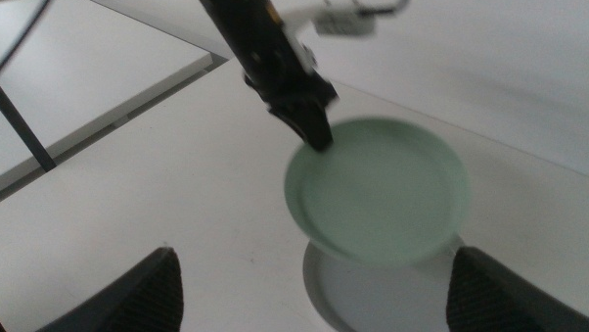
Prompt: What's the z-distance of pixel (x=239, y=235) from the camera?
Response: 566 mm

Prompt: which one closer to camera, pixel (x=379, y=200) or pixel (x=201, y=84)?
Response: pixel (x=379, y=200)

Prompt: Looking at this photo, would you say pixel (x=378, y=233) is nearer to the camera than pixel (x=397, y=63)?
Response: yes

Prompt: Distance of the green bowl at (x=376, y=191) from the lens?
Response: 446 mm

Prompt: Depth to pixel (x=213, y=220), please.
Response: 587 mm

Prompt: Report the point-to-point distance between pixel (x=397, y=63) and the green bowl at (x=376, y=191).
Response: 301 mm

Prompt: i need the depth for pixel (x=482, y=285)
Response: 100 mm

